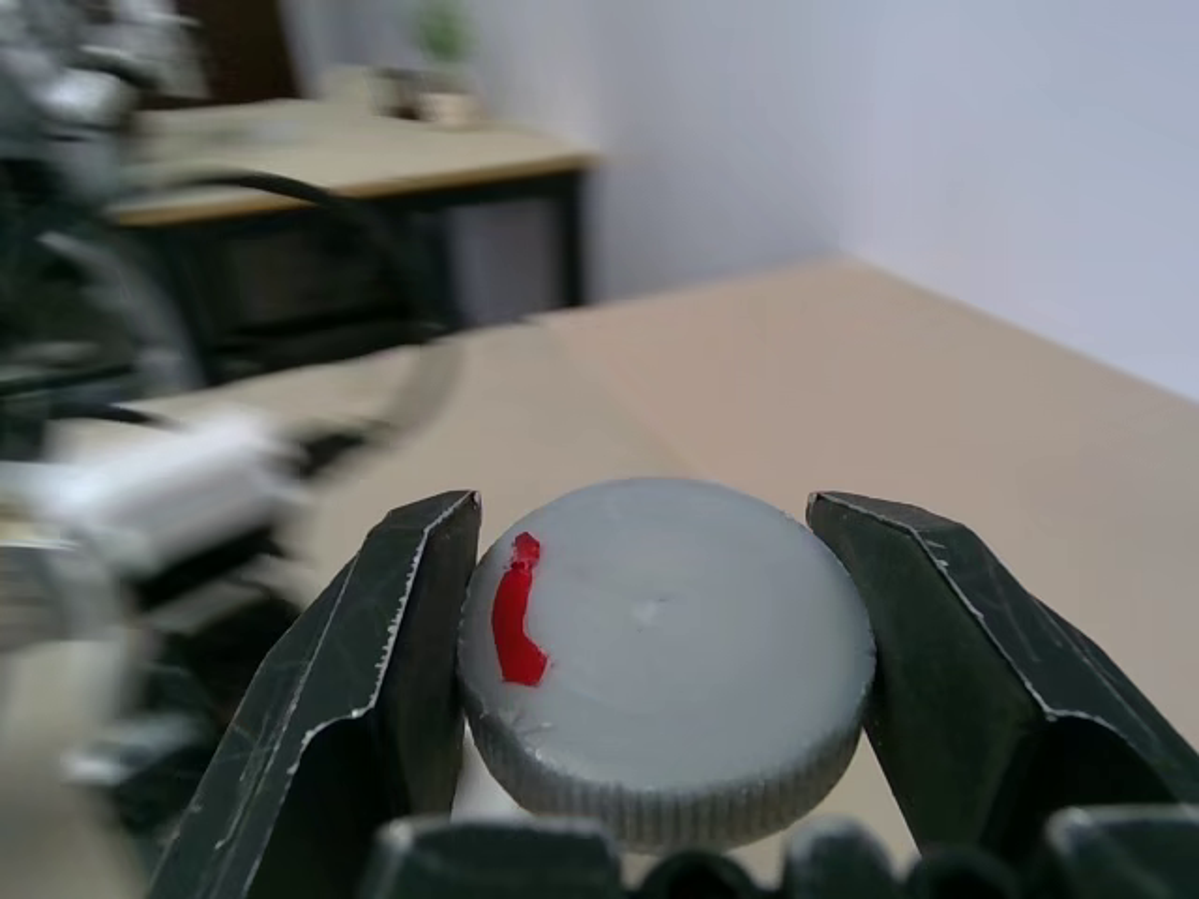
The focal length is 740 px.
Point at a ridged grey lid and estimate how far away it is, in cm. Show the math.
Location: (667, 647)
Endpoints: (459, 664), (873, 664)
Size in the image = 873 − 459 = 414 px
Actual size ≈ 4.3 cm
Distance from the camera = focal length × actual size ÷ size in the image = 740 × 4.3 ÷ 414 = 7.7 cm
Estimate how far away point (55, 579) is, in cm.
20.8
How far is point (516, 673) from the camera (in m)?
0.07
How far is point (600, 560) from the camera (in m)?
0.09
